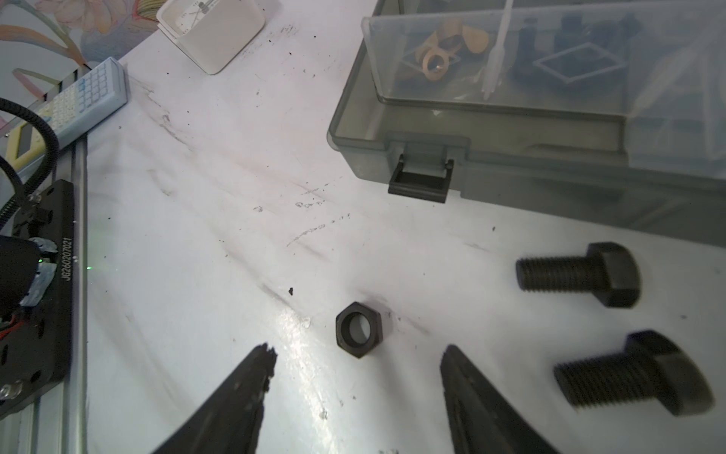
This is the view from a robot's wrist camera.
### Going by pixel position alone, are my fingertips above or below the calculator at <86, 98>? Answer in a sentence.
The fingertips appear below the calculator at <86, 98> in the photo.

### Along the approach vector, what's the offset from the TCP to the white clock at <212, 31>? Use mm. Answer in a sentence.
For the fingertips to be even with the white clock at <212, 31>, the arm must advance 235 millimeters.

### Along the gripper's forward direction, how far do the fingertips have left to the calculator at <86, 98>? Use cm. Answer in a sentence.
The forward distance from the fingertips along the gripper's pointing direction to the calculator at <86, 98> is 27.0 centimeters.

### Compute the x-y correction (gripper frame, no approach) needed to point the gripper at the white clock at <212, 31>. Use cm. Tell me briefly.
You'd move 13.3 centimeters left and 12.5 centimeters up.

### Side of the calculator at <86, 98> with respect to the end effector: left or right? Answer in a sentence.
To bring the tool in line with the calculator at <86, 98>, nudge it left.

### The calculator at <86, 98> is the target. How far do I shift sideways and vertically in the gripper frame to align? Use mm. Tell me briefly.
Move 315 millimeters left and 66 millimeters up.

